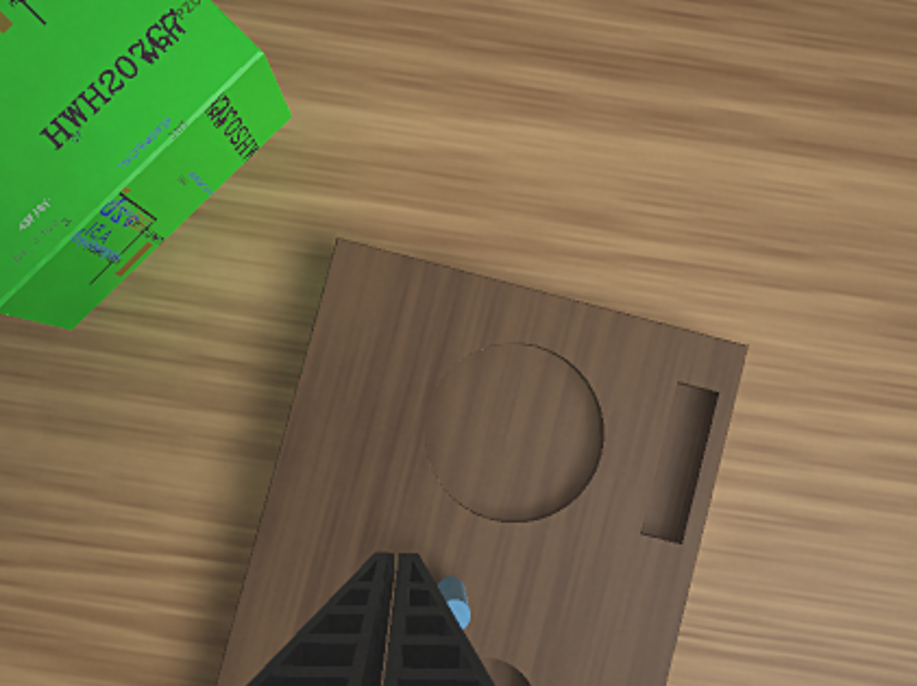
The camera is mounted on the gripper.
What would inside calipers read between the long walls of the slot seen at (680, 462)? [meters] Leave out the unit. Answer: 0.01
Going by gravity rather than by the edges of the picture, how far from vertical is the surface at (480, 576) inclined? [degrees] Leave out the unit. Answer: 90
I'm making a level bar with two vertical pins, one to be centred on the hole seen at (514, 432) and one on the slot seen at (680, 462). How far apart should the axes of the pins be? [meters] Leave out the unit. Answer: 0.05
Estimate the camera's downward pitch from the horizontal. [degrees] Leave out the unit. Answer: 83
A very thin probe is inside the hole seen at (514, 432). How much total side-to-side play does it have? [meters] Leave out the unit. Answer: 0.05
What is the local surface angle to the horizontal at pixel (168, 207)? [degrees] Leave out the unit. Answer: 90
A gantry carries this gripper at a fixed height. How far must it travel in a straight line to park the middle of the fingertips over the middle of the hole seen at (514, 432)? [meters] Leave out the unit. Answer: 0.04
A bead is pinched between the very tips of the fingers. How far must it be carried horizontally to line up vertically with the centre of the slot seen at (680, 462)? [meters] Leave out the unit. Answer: 0.08
